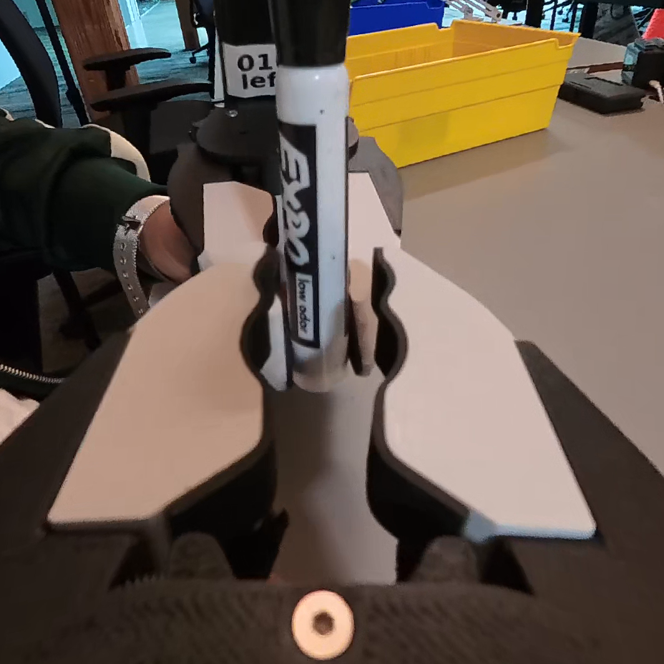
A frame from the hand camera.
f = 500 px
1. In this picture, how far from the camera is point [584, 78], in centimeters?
Close to 66.4 centimeters.
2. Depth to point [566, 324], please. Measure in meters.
It's roughly 0.310 meters from the lens.
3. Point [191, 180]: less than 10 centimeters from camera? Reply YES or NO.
NO
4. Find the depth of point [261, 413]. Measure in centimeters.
Close to 8.1 centimeters.
